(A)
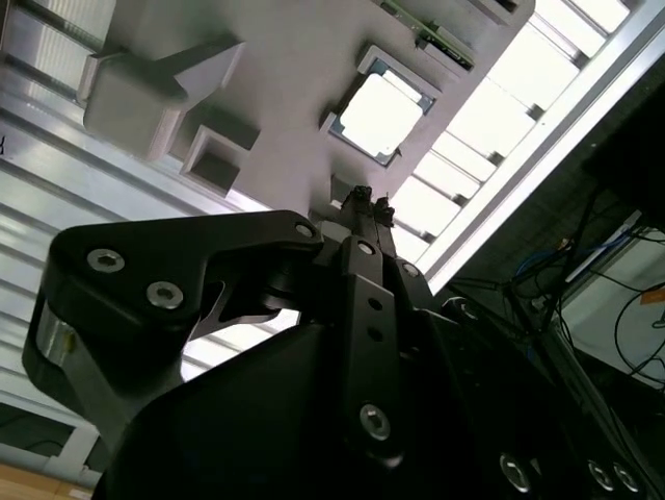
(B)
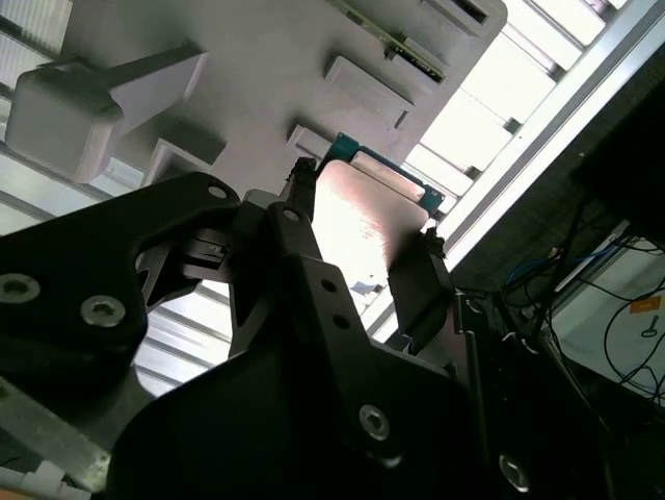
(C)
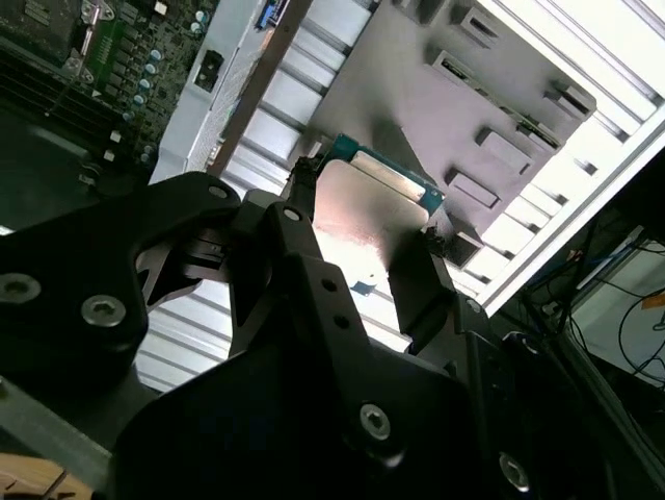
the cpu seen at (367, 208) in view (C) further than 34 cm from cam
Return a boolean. False
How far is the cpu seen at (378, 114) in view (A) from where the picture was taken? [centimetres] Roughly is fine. 27 cm.
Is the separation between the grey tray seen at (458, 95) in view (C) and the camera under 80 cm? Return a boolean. True
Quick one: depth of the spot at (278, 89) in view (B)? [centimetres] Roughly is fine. 26 cm.
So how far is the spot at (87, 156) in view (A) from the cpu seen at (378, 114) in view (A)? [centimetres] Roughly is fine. 22 cm.
